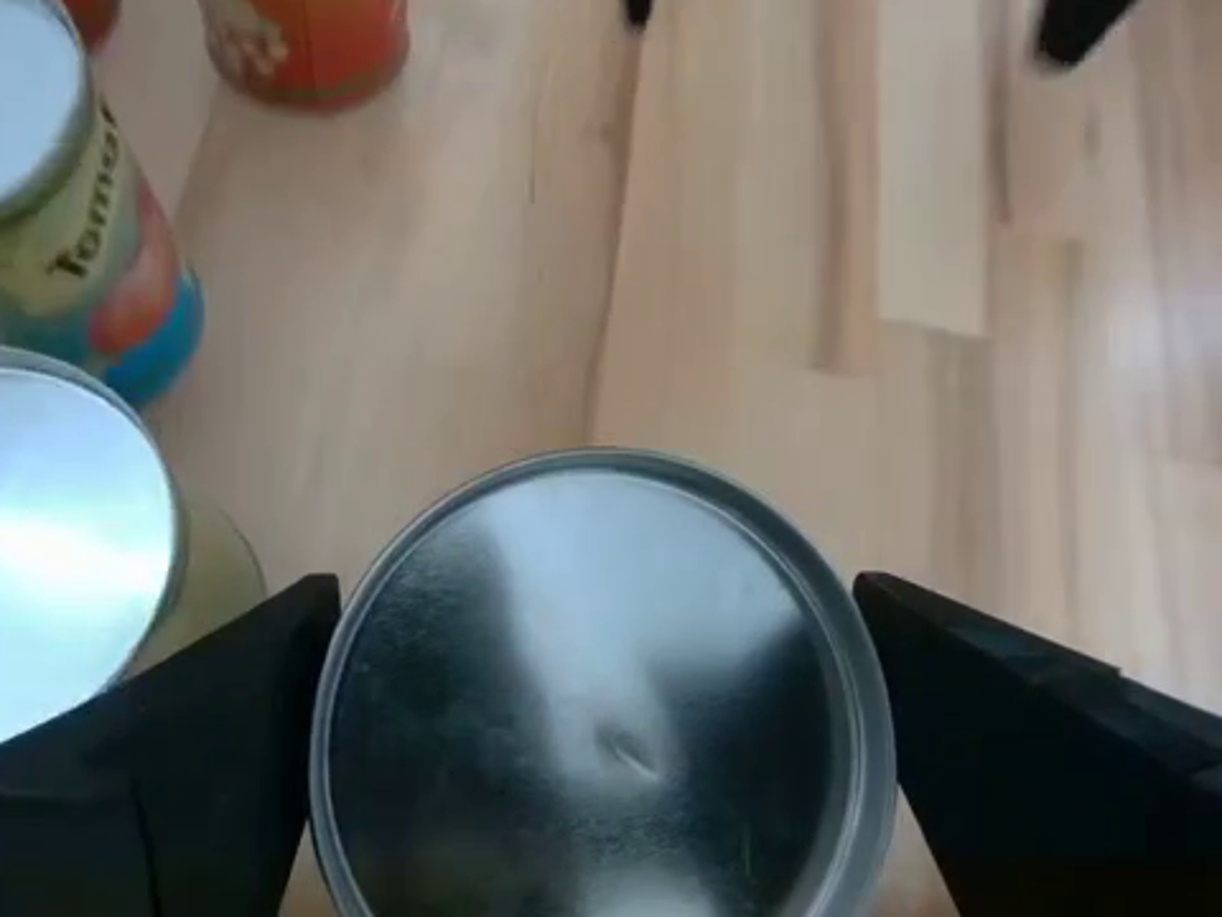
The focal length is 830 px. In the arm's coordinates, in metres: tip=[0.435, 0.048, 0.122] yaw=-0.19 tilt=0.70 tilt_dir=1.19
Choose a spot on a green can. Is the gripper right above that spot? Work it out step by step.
Green can: at (596, 686)
Where the gripper would land: (607, 604)
Gap right in the image: about -0.006 m
Gap up in the image: about -0.011 m
Image right, in the arm's axes = (cos(yaw), sin(yaw)) = (cos(-0.19), sin(-0.19)) = (0.982, -0.189)
Image up, in the arm's axes = (-sin(yaw), cos(yaw)) = (0.189, 0.982)
Move = gap right * image right + gap up * image up = -0.006 * (0.982, -0.189) + (-0.011) * (0.189, 0.982) = (-0.008, -0.010) m
New position = tip + move = (0.435, 0.048) + (-0.008, -0.010) = (0.427, 0.038) m
Distance to move = sqrt((-0.008)^2 + (-0.010)^2) = 0.013 m
Lined up (within 0.02 m)? 0.013 < 0.02, so yes
